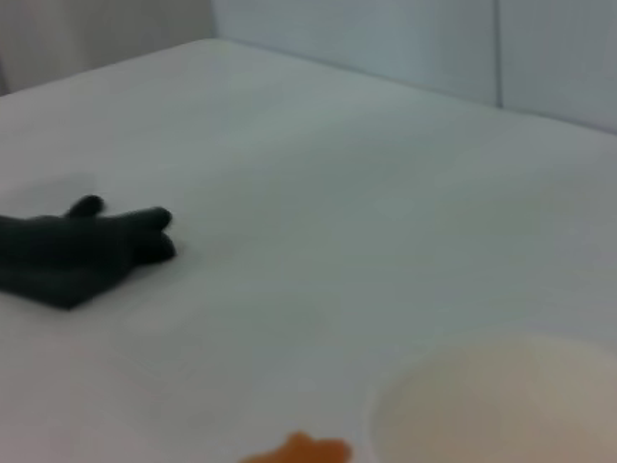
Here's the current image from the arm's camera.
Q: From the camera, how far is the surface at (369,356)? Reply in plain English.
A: Looking through the camera, the surface at (369,356) is about 38.2 centimeters away.
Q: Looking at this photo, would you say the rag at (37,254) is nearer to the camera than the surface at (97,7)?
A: yes
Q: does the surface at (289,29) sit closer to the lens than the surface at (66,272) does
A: no
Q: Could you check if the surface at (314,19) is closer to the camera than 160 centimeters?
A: yes
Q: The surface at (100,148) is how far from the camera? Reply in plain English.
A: The surface at (100,148) lies at roughly 65.4 centimeters from the camera.
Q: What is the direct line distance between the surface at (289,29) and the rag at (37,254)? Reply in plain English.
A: Measured point to point, the surface at (289,29) and the rag at (37,254) are 41.3 centimeters apart.
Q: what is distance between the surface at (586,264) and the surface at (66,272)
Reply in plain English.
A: The Euclidean distance from the surface at (586,264) to the surface at (66,272) measures 26.2 centimeters.
